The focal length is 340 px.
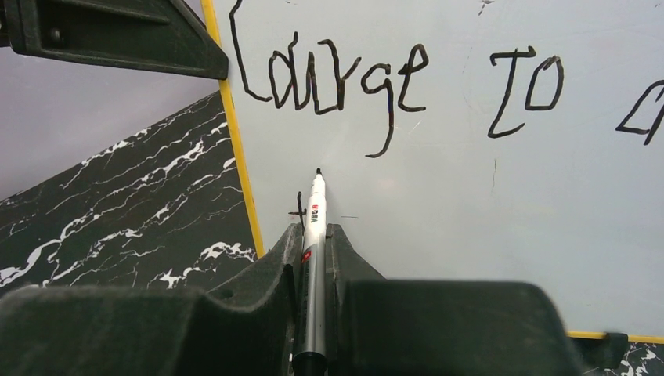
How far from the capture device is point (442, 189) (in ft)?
0.673

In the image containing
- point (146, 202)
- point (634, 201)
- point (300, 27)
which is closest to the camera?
point (300, 27)

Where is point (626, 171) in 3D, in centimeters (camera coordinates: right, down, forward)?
(15.9, -1.1, 18.1)

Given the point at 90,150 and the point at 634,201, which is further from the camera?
the point at 90,150

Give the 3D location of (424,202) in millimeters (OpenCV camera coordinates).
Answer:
(57, 7, 212)

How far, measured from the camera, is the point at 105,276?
0.348m

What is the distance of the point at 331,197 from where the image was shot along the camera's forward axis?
0.722ft

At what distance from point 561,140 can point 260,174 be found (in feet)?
0.566

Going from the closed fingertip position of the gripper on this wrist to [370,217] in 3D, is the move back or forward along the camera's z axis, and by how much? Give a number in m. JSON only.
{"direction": "forward", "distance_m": 0.075}

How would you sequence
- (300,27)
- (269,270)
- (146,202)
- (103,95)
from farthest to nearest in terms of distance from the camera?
(103,95) > (146,202) > (300,27) > (269,270)

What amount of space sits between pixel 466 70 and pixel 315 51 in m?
0.076

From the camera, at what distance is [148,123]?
0.494m

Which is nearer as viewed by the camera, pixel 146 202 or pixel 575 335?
pixel 575 335

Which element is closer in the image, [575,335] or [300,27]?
[300,27]

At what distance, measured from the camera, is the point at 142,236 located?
37.3 centimetres

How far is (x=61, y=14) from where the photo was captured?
5.66 inches

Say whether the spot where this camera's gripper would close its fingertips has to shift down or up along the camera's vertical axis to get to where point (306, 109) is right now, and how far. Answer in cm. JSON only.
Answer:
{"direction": "up", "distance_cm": 6.4}

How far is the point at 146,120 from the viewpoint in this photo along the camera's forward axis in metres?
0.496

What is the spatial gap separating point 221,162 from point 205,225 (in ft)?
0.307

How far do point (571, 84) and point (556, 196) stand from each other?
66 millimetres

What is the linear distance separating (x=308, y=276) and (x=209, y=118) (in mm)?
437

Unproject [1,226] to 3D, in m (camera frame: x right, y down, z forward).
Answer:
(-0.394, 0.042, 0.400)

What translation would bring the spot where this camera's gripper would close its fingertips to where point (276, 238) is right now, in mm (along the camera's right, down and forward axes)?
(-33, 16, 96)

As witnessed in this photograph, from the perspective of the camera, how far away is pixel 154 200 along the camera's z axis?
0.404 meters

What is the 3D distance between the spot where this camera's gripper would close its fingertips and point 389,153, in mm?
75

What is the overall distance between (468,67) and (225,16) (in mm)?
125

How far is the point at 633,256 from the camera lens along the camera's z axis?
0.211 m
